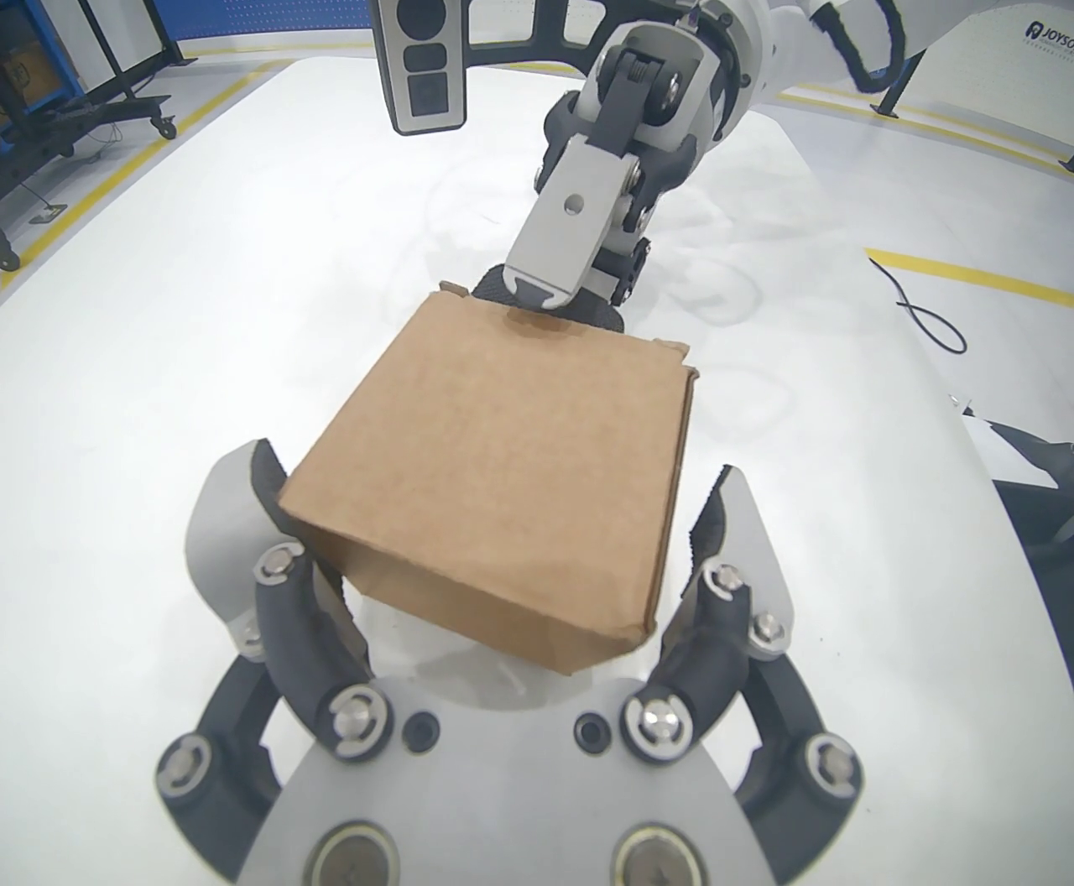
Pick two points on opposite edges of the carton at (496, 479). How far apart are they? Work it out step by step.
Real span ≈ 8.5 cm
Edges: (318, 439), (670, 519)
Span in the image = √((670 − 318)² + (519 − 439)²) = 361 px
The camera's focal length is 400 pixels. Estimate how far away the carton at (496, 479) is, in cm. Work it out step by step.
Distance = focal length × real span / span in the image = 400 × 8.5 / 361 = 9.4 cm
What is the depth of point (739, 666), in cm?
6.7
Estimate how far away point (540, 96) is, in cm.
42.3
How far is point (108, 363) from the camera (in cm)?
20.2
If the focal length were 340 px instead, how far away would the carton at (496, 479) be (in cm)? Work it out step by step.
Distance = focal length × real span / span in the image = 340 × 8.5 / 361 = 8.0 cm
